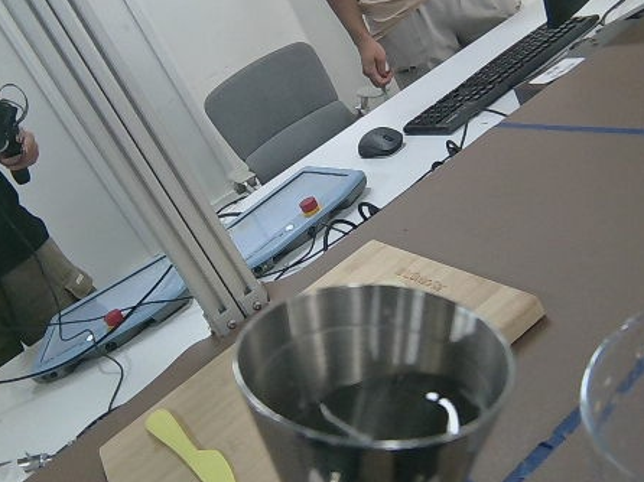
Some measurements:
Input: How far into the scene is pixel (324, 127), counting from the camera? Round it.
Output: Roughly 224 cm
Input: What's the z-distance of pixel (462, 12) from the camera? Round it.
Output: Roughly 169 cm
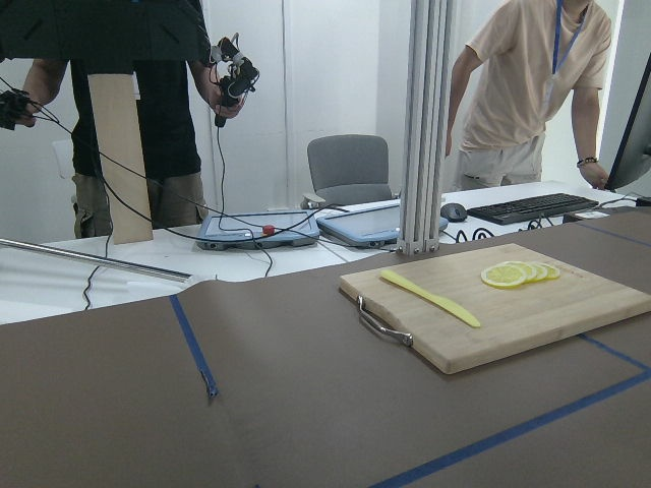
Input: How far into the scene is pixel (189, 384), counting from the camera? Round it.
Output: Roughly 45 cm
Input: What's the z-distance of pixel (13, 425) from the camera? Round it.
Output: Roughly 40 cm
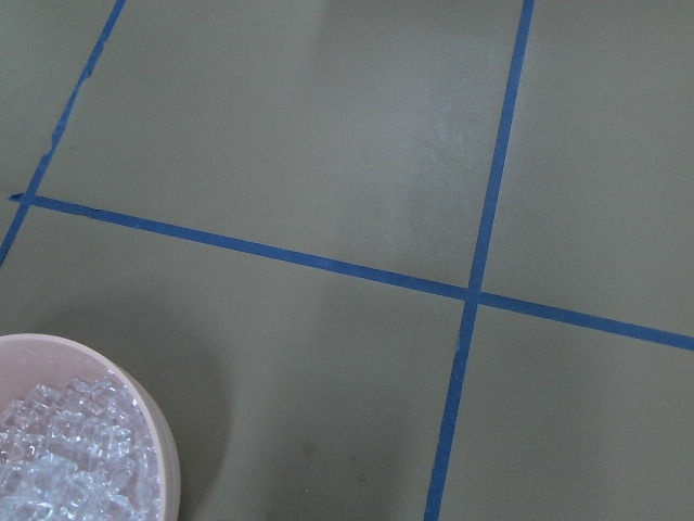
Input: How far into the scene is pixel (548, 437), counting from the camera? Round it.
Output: Roughly 36 cm
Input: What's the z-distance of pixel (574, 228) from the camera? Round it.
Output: Roughly 41 cm
